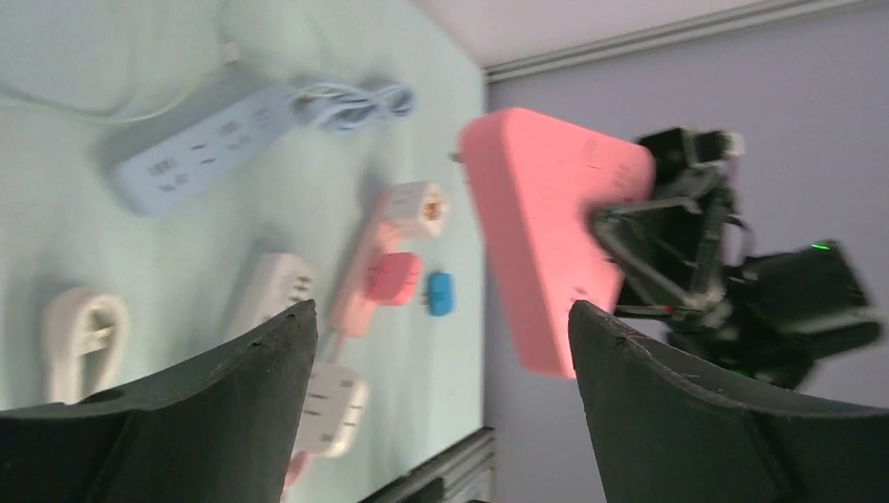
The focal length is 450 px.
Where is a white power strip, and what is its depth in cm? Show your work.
Pixel: (334, 402)
Opposite edges: (323, 456), (343, 366)
Size in the image = √((343 − 323)² + (456 − 366)²) = 92 px
Real size ≈ 6.4 cm
Distance from the camera = focal length × real size ÷ size in the image = 450 × 6.4 ÷ 92 = 31.3 cm
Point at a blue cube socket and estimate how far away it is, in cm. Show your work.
Pixel: (439, 282)
Opposite edges: (440, 272), (440, 315)
Size in the image = 315 − 272 = 43 px
Real size ≈ 6.8 cm
Distance from the camera = focal length × real size ÷ size in the image = 450 × 6.8 ÷ 43 = 71.2 cm
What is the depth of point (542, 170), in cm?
21.2
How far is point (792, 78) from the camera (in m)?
0.698
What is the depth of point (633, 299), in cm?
27.6
